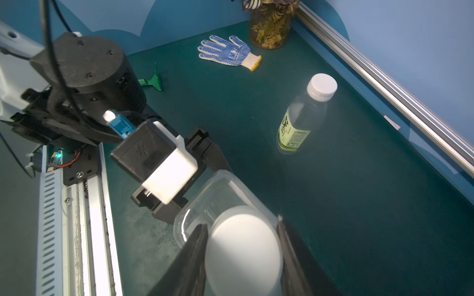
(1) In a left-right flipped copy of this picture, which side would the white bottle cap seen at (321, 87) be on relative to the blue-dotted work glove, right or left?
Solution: left
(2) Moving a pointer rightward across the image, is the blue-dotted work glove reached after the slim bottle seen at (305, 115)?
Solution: no
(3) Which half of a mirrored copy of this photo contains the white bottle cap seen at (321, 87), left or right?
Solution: left
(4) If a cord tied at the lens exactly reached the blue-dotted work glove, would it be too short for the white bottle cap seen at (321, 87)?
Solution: no
